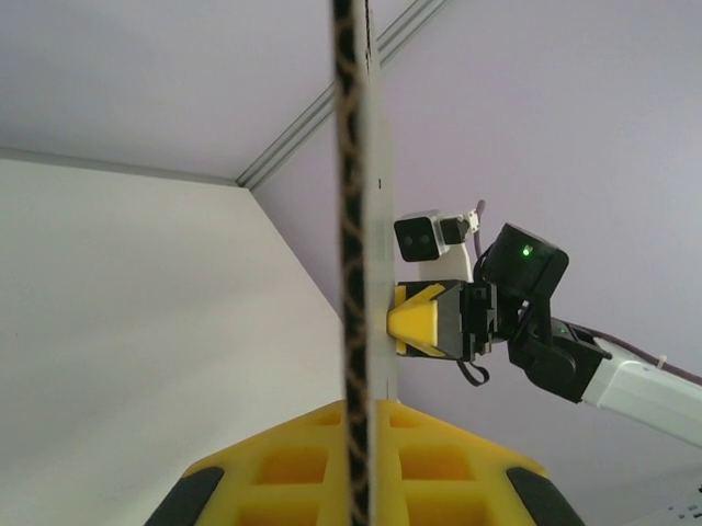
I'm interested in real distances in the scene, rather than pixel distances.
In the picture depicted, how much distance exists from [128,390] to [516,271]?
370mm

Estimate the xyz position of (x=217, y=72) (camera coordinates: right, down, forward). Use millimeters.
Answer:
(-183, -266, 598)

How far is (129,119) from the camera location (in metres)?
0.570

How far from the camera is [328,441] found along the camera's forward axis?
0.236 feet

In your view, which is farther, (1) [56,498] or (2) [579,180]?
(2) [579,180]

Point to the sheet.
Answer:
[353, 219]

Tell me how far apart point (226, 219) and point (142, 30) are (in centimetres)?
33.1

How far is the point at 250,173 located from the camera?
2.953 feet

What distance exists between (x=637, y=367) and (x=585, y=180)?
1.375ft

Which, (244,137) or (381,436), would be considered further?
(244,137)

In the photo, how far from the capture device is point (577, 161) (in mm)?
706

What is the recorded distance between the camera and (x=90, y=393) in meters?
0.368

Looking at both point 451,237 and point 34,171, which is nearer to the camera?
point 451,237

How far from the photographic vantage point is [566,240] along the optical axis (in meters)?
0.728

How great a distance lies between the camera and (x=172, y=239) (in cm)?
59.4

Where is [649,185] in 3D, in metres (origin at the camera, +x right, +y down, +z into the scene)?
(0.478, -0.122, 0.674)

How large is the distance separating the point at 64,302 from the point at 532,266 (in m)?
0.430

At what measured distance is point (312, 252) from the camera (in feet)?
2.915
